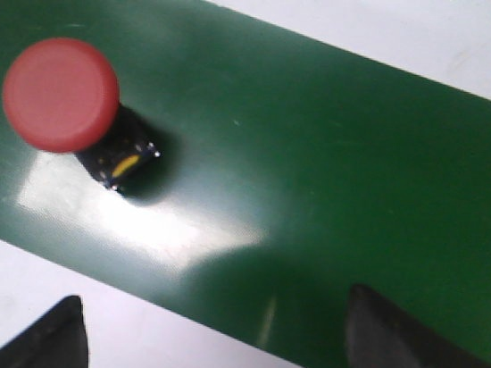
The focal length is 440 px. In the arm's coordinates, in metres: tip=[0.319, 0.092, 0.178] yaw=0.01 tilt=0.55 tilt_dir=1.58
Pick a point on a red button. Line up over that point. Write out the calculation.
Red button: pixel (63, 99)
Spot straight below the gripper: (221, 309)
Error right in the picture: about -0.048 m
Error up in the picture: about 0.068 m
Picture right, in the arm's axes = (cos(yaw), sin(yaw)) = (cos(0.01), sin(0.01)) = (1.000, 0.010)
Picture up, in the arm's axes = (-sin(yaw), cos(yaw)) = (-0.010, 1.000)
Move = error right * picture right + error up * picture up = -0.048 * (1.000, 0.010) + 0.068 * (-0.010, 1.000) = (-0.049, 0.068) m
Goal = tip + move = (0.319, 0.092) + (-0.049, 0.068) = (0.270, 0.160) m
Distance to move = sqrt((-0.049)^2 + 0.068^2) = 0.084 m
Already lined up (within 0.02 m)? 0.084 >= 0.02, so no
